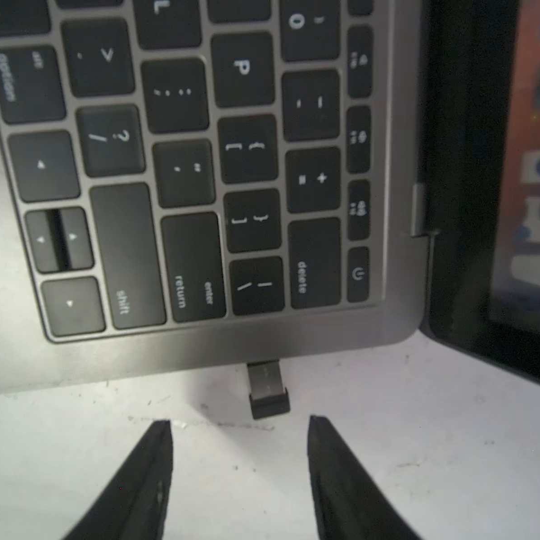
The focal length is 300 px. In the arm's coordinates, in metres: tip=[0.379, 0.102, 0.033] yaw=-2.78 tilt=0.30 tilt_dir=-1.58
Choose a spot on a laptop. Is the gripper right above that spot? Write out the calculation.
Laptop: pixel (114, 188)
Where the gripper would land: (232, 394)
Offset right in the picture ≈ -0.035 m
Offset up in the picture ≈ 0.071 m
Picture right, in the arm's axes = (cos(yaw), sin(yaw)) = (cos(-2.78), sin(-2.78)) = (-0.935, -0.354)
Picture up, in the arm's axes = (-sin(yaw), cos(yaw)) = (0.354, -0.935)
Move = offset right × picture right + offset up × picture up = -0.035 × (-0.935, -0.354) + 0.071 × (0.354, -0.935) = (0.058, -0.054) m
Target = tip + move = (0.379, 0.102) + (0.058, -0.054) = (0.437, 0.048) m
Distance to move = √(0.058² + (-0.054)²) = 0.079 m
Lined up (within 0.02 m)? 0.079 ≥ 0.02, so no
